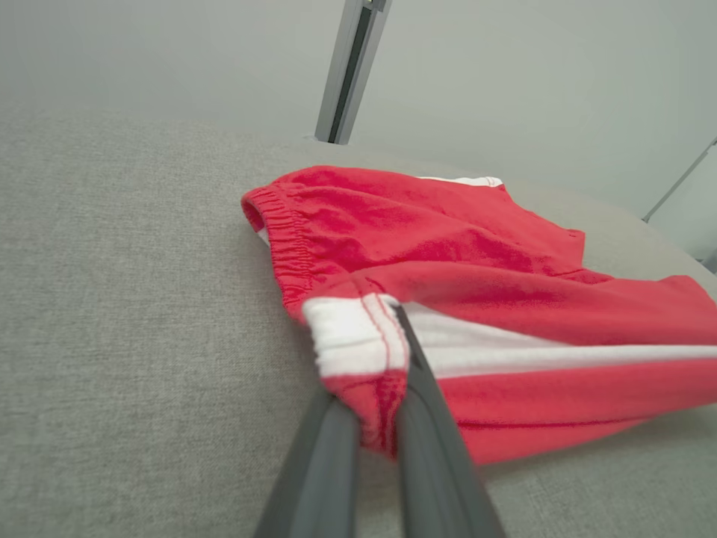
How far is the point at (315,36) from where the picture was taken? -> 61.2 cm.
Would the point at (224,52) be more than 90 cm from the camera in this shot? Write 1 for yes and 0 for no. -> 0
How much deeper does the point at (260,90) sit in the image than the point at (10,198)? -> Roughly 44.8 cm farther from the camera.
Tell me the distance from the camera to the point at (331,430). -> Looks like 6.5 cm.
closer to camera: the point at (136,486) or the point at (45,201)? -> The point at (136,486) sits closer.
